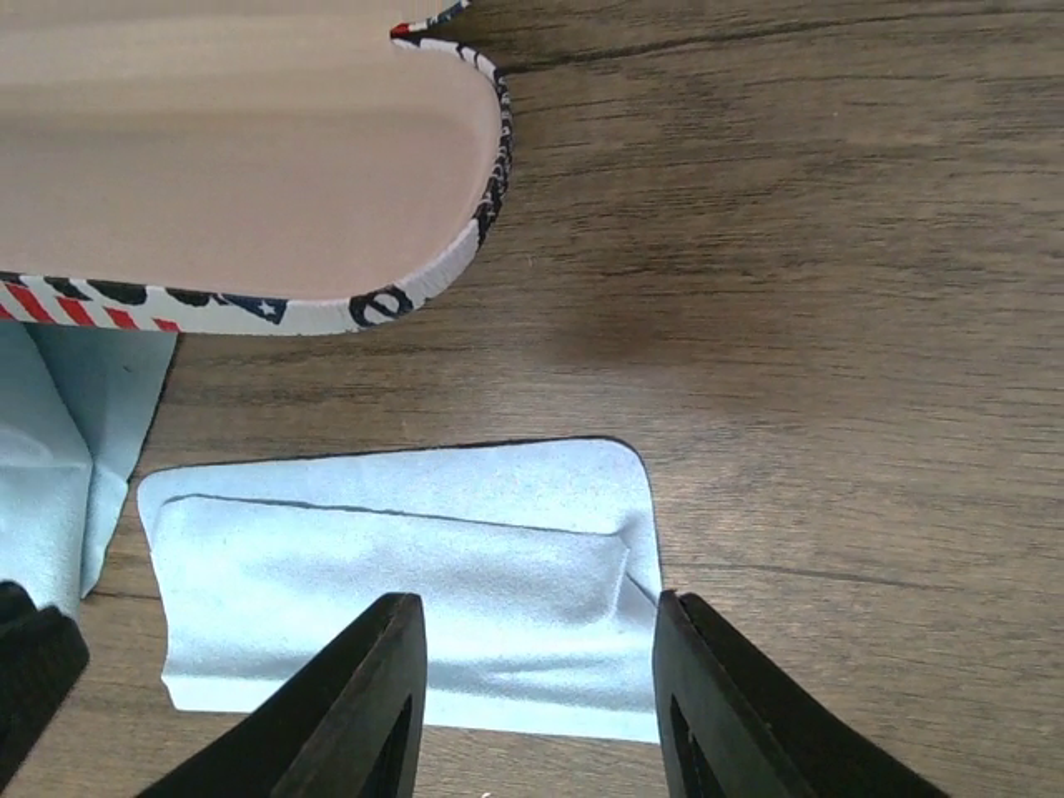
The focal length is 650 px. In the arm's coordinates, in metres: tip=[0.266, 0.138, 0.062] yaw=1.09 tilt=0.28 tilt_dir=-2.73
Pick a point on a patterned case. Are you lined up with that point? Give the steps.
Patterned case: pixel (30, 298)
Where the gripper would land: (590, 496)
Error right in the picture ≈ -0.082 m
Error up in the picture ≈ 0.047 m
Picture right, in the arm's axes = (cos(yaw), sin(yaw)) = (cos(1.09), sin(1.09)) = (0.462, 0.887)
Picture up, in the arm's axes = (-sin(yaw), cos(yaw)) = (-0.887, 0.462)
Move = error right × picture right + error up × picture up = -0.082 × (0.462, 0.887) + 0.047 × (-0.887, 0.462) = (-0.080, -0.051) m
Target = tip + move = (0.266, 0.138) + (-0.080, -0.051) = (0.186, 0.087) m
Distance to move = √((-0.080)² + (-0.051)²) = 0.095 m
Lined up (within 0.02 m)? 0.095 ≥ 0.02, so no
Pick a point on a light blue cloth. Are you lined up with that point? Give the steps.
Light blue cloth: pixel (78, 386)
Where the gripper would land: (590, 496)
Error right in the picture ≈ -0.133 m
Error up in the picture ≈ 0.019 m
Picture right, in the arm's axes = (cos(yaw), sin(yaw)) = (cos(1.09), sin(1.09)) = (0.462, 0.887)
Picture up, in the arm's axes = (-sin(yaw), cos(yaw)) = (-0.887, 0.462)
Move = error right × picture right + error up × picture up = -0.133 × (0.462, 0.887) + 0.019 × (-0.887, 0.462) = (-0.078, -0.109) m
Target = tip + move = (0.266, 0.138) + (-0.078, -0.109) = (0.188, 0.029) m
Distance to move = √((-0.078)² + (-0.109)²) = 0.134 m
Lined up (within 0.02 m)? 0.134 ≥ 0.02, so no
